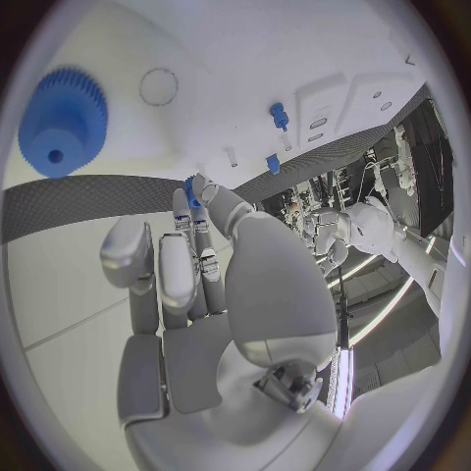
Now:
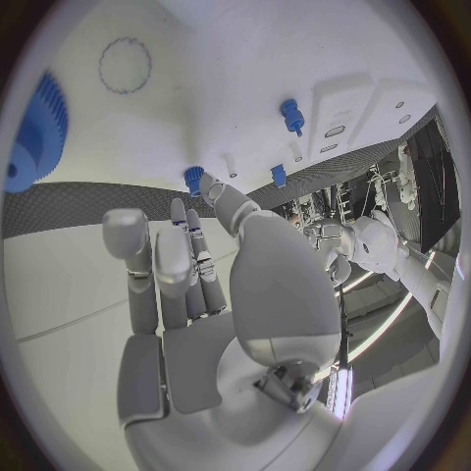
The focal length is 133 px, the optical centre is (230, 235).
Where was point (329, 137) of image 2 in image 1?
[314, 128]
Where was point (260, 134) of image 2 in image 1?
[255, 131]
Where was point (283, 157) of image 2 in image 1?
[276, 148]
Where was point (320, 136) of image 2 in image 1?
[305, 128]
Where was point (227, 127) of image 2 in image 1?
[228, 127]
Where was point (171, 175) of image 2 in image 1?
[182, 167]
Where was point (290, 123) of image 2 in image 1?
[277, 121]
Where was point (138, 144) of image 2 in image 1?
[160, 143]
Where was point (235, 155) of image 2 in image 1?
[235, 148]
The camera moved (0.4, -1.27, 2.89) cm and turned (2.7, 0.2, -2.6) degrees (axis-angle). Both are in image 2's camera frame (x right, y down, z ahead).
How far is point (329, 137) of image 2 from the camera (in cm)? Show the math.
Match in image 1: (314, 128)
Lens distortion: too large to triangulate
Depth by eye ≈ 10.9 cm
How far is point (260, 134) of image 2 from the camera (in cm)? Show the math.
Match in image 1: (255, 131)
Lens distortion: too large to triangulate
Depth by eye ≈ 10.4 cm
